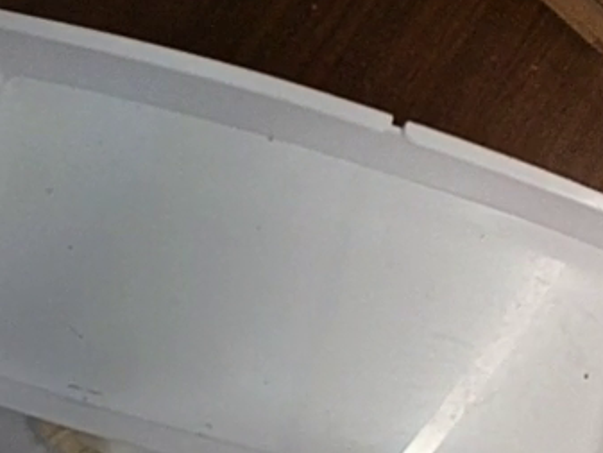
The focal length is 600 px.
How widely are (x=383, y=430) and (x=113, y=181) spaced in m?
0.119

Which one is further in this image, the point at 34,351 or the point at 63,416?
the point at 34,351

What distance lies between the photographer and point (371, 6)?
21.3cm

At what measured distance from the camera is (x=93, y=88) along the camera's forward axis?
0.612 ft

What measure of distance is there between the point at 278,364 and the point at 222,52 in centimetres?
10.6

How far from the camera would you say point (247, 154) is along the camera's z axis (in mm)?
194

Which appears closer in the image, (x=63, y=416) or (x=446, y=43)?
(x=63, y=416)

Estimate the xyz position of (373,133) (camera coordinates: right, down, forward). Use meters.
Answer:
(0.020, -0.026, 0.166)

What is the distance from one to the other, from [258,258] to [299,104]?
5.3 cm

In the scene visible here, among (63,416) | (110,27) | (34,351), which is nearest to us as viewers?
(63,416)

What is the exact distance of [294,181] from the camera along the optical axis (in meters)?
0.195

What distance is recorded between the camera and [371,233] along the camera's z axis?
0.642 feet

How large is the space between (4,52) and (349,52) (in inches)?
4.56

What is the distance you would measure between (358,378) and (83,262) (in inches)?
3.76

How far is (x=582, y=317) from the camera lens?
204 mm

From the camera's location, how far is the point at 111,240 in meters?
0.184

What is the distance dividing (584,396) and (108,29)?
0.216 m

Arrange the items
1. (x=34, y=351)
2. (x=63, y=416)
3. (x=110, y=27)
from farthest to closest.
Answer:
(x=110, y=27) > (x=34, y=351) > (x=63, y=416)

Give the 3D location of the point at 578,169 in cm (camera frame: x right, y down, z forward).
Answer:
(10.7, -2.4, 21.6)

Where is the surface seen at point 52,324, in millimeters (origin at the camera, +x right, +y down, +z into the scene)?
(-79, 30, 177)

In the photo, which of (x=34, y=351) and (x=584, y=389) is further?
(x=584, y=389)

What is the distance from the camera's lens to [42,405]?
15.6 centimetres

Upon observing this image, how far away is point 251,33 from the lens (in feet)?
0.670
